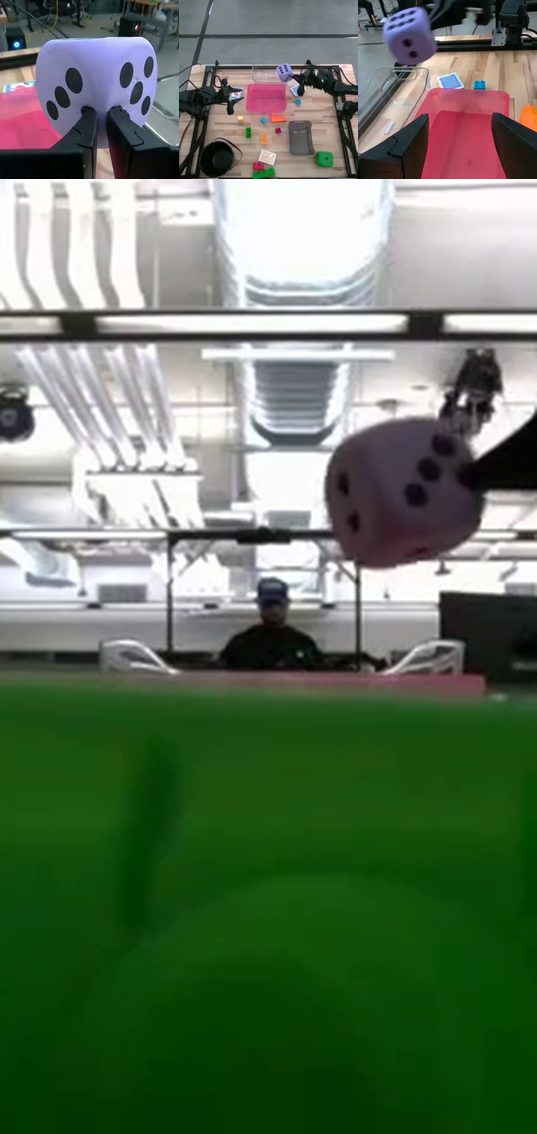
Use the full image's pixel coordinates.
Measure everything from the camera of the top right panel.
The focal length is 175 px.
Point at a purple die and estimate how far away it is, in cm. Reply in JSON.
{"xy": [409, 35], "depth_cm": 29.8}
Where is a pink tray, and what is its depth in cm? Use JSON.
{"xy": [460, 136], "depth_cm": 38.3}
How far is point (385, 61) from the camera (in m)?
2.841
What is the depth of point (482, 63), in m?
0.615
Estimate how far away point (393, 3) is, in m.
4.718
